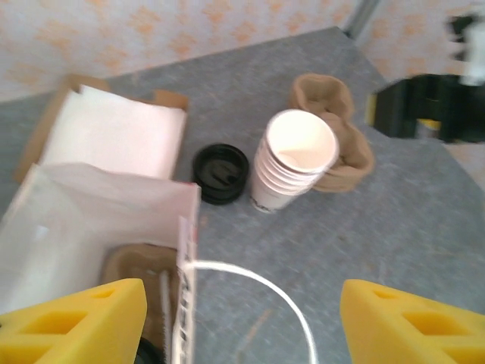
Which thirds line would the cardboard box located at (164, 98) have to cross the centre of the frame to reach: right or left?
right
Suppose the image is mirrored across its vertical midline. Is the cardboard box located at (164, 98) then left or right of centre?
right
